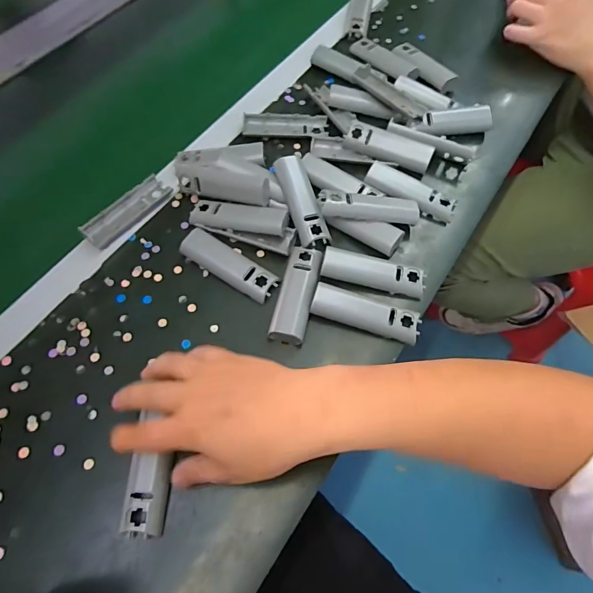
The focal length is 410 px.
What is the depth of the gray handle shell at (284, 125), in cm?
51.0
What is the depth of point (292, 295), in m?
0.392
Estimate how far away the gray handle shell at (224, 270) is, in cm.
41.4
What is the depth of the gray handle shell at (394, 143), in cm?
48.1
